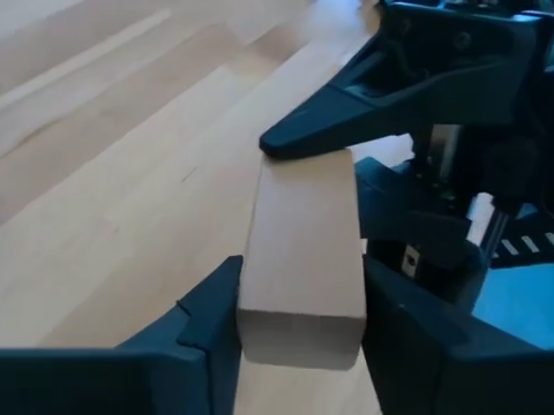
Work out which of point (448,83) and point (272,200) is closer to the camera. point (272,200)
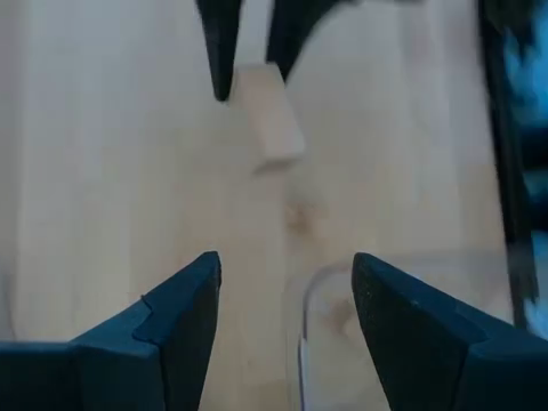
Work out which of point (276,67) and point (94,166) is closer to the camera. point (276,67)
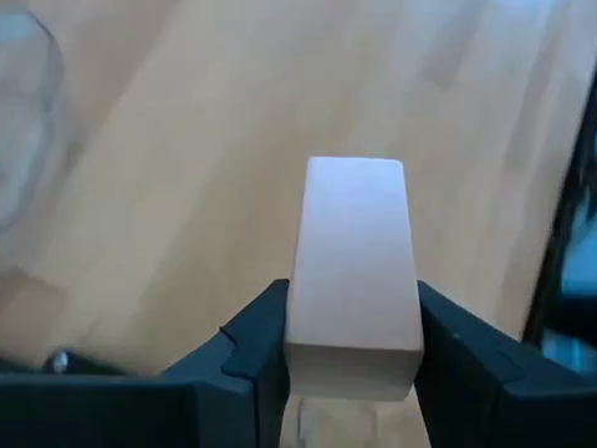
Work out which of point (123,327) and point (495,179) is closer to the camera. point (123,327)
